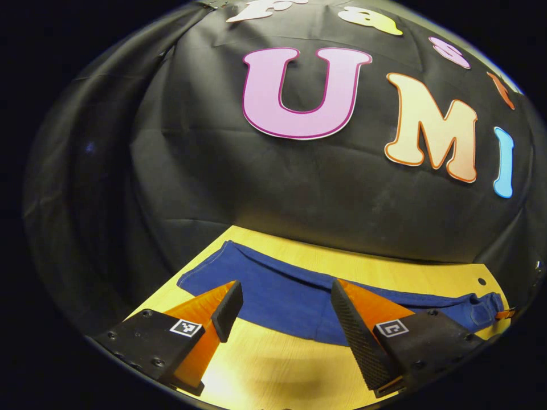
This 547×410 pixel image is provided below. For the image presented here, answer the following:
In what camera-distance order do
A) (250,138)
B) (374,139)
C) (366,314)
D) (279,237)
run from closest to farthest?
(366,314)
(374,139)
(250,138)
(279,237)

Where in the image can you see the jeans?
(290, 295)

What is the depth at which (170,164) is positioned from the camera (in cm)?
56.2

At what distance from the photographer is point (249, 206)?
21.72 inches

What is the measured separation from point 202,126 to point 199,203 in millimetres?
300

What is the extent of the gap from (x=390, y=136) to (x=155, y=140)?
2.420 feet

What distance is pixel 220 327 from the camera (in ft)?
0.273

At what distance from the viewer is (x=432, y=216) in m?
0.358

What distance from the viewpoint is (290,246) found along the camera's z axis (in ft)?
1.780

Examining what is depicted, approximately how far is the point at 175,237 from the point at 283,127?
0.619 m

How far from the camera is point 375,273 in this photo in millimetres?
428

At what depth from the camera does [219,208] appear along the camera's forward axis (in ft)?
1.968

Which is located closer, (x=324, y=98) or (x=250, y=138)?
(x=324, y=98)

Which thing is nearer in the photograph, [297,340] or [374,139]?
[297,340]

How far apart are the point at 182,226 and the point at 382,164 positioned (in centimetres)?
70.9

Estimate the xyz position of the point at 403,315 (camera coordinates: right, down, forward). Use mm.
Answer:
(77, 77, 70)

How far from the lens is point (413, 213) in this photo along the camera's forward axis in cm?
37.6

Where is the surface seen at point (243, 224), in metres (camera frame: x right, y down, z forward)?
(-0.103, 0.075, 0.604)
